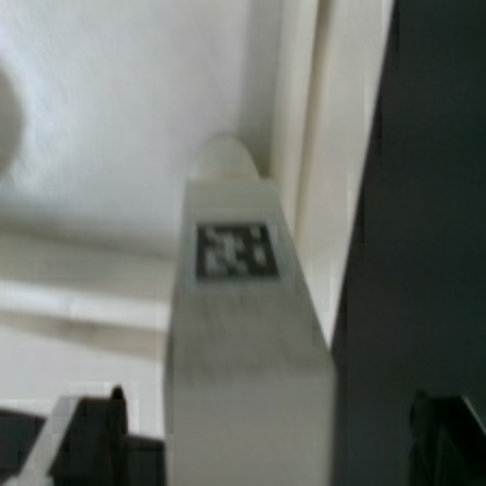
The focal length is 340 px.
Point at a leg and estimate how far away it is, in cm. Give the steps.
Pixel: (244, 326)
Opposite edges: (172, 311), (313, 311)
Apparent span = 313 - 172 = 141 px
True span ~ 3.1 cm
Distance from the camera = focal length * true span / apparent span = 340 * 3.1 / 141 = 7.5 cm
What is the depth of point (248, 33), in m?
0.140
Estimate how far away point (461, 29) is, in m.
0.152
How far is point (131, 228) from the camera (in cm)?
14.9
